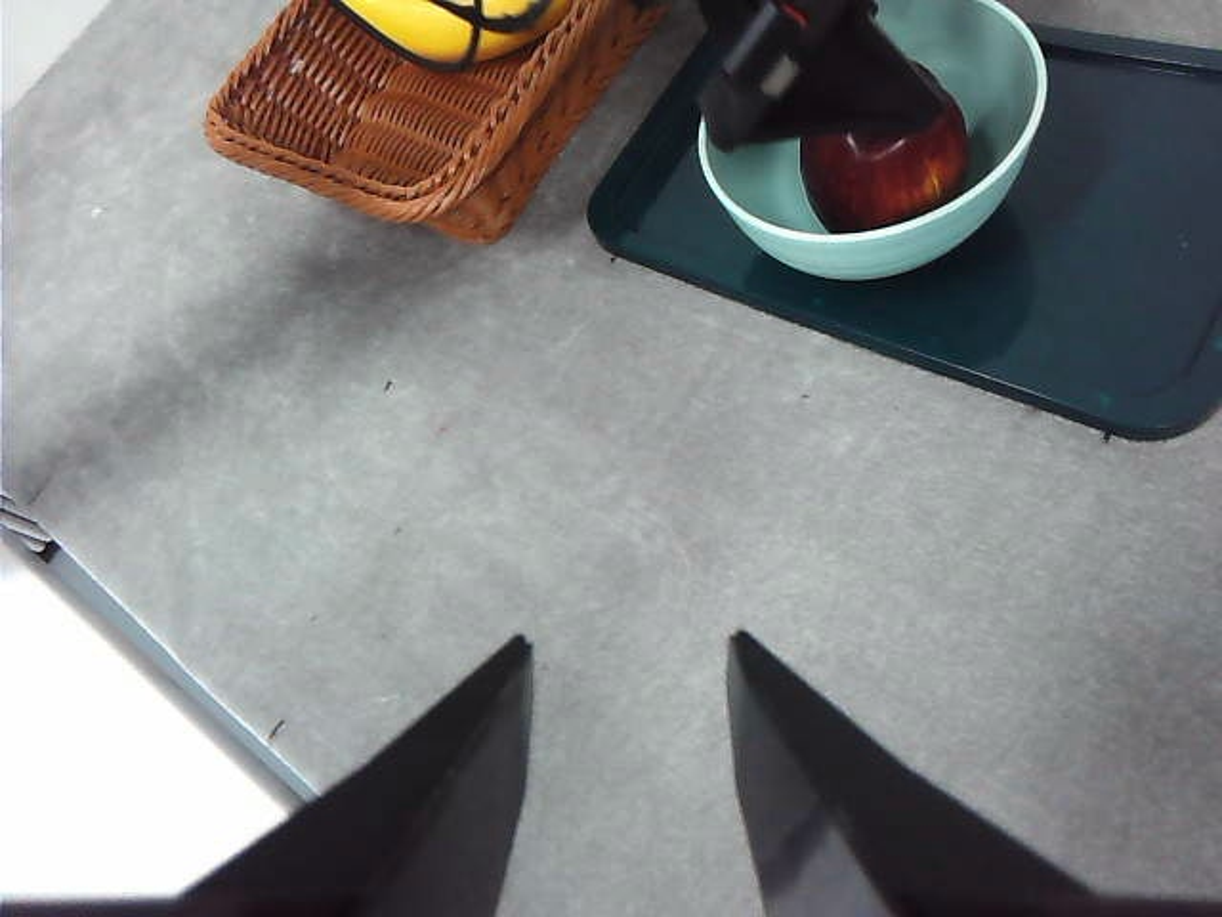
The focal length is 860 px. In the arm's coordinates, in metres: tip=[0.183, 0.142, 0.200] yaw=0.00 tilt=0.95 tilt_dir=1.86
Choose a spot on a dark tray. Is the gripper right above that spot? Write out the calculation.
Dark tray: pixel (1079, 306)
Where the gripper would land: (839, 823)
Gap right in the image ≈ 0.106 m
Gap up in the image ≈ 0.167 m
Image right, in the arm's axes = (cos(yaw), sin(yaw)) = (cos(0.00), sin(0.00)) = (1.000, 0.000)
Image up, in the arm's axes = (-sin(yaw), cos(yaw)) = (0.000, 1.000)
Move = gap right × image right + gap up × image up = 0.106 × (1.000, 0.000) + 0.167 × (0.000, 1.000) = (0.106, 0.167) m
Target = tip + move = (0.183, 0.142) + (0.106, 0.167) = (0.289, 0.309) m
Distance to move = √(0.106² + 0.167²) = 0.198 m
Lined up (within 0.02 m)? 0.198 ≥ 0.02, so no
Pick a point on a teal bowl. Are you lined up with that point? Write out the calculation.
Teal bowl: pixel (974, 42)
Where the gripper would land: (839, 823)
Gap right in the image ≈ 0.089 m
Gap up in the image ≈ 0.256 m
Image right, in the arm's axes = (cos(yaw), sin(yaw)) = (cos(0.00), sin(0.00)) = (1.000, 0.000)
Image up, in the arm's axes = (-sin(yaw), cos(yaw)) = (0.000, 1.000)
Move = gap right × image right + gap up × image up = 0.089 × (1.000, 0.000) + 0.256 × (0.000, 1.000) = (0.089, 0.256) m
Target = tip + move = (0.183, 0.142) + (0.089, 0.256) = (0.272, 0.398) m
Distance to move = √(0.089² + 0.256²) = 0.271 m
Lined up (within 0.02 m)? 0.271 ≥ 0.02, so no
